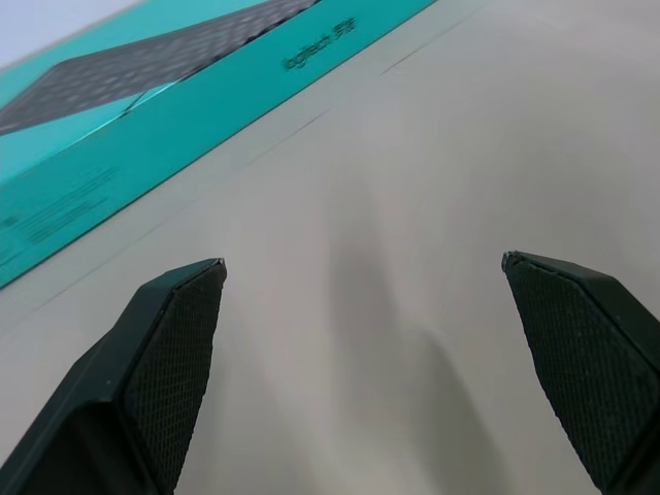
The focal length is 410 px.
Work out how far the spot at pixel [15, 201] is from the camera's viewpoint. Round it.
Roughly 0.17m from the viewpoint.
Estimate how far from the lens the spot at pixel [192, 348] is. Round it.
Approximately 0.08m.
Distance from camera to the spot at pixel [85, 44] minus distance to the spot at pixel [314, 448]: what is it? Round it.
It's 0.13m farther away.
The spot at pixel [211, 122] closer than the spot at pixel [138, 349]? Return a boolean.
False
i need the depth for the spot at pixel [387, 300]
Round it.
The spot at pixel [387, 300] sits about 0.14m away.
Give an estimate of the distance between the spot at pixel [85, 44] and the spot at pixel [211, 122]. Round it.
It's about 0.10m.
